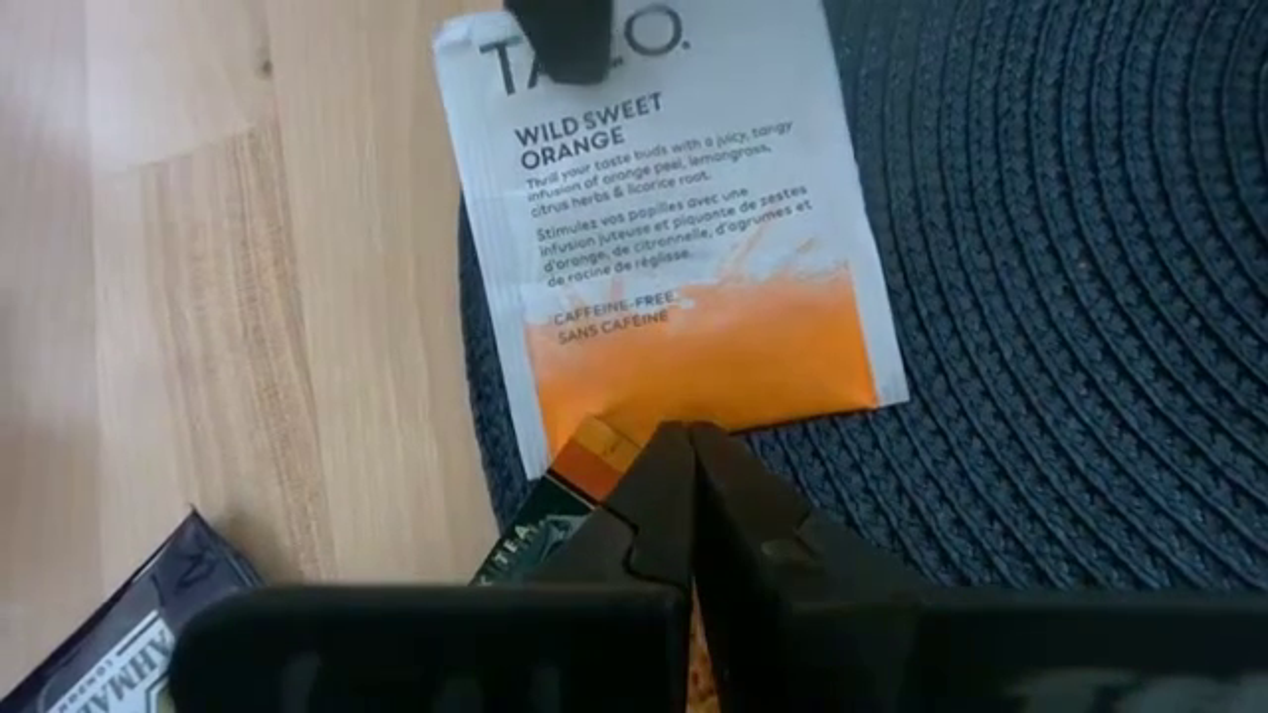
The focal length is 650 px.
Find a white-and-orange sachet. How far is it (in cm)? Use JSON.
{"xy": [664, 228], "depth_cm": 11.1}
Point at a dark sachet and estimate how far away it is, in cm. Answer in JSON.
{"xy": [139, 624], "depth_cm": 10.9}
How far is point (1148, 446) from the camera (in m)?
0.098
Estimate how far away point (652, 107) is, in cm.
11.5
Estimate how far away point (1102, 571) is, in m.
0.094
